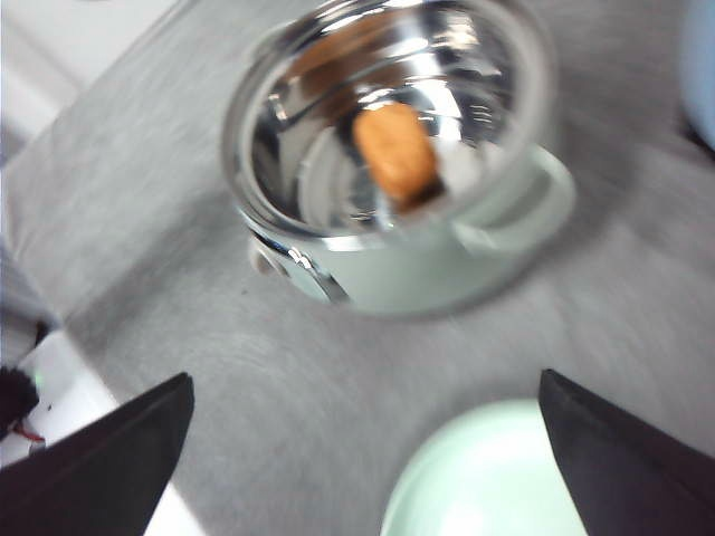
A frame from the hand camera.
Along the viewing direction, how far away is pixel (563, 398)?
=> 10.9 cm.
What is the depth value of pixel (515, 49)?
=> 34.4 cm.
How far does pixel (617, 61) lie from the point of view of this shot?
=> 46.2 cm.
